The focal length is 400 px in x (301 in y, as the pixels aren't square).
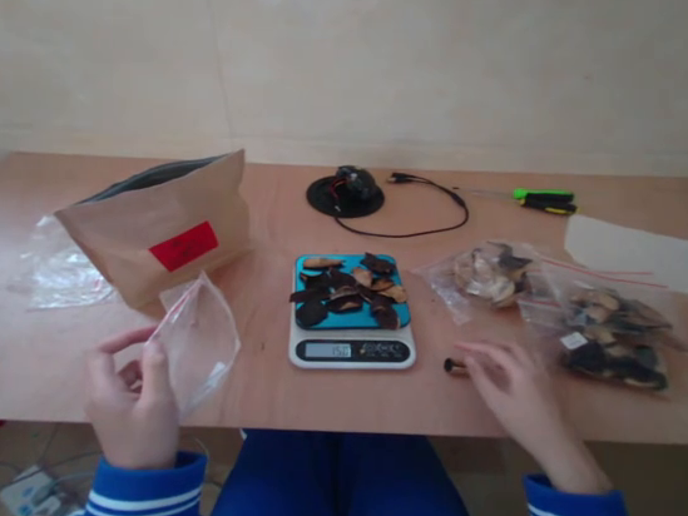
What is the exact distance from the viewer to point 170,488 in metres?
0.275

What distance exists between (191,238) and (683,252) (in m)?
0.673

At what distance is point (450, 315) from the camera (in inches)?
19.62

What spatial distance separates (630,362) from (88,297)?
1.986ft

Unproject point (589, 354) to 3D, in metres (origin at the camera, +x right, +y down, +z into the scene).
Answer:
(0.251, 0.129, 0.453)

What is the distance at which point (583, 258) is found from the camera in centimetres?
58.6

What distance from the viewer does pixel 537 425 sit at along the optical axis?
35.2cm

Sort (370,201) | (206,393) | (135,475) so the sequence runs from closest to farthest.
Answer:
(135,475) < (206,393) < (370,201)

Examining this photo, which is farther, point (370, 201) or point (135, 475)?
point (370, 201)

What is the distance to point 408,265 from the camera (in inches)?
21.57

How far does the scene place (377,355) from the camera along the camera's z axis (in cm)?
44.8

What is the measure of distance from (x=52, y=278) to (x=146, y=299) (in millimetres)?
131

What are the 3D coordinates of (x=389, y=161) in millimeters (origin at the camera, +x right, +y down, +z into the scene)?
(77, -225, 677)

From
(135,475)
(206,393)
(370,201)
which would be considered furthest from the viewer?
(370,201)

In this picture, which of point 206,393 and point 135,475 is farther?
point 206,393

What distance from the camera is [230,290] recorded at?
1.665ft

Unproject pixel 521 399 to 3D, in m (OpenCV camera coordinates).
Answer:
(0.145, 0.153, 0.366)

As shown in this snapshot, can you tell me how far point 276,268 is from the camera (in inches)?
20.73

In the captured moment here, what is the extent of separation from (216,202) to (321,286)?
0.176m

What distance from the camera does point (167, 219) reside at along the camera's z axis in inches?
13.94

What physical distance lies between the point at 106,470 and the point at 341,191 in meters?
0.491

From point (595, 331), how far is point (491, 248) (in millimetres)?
158
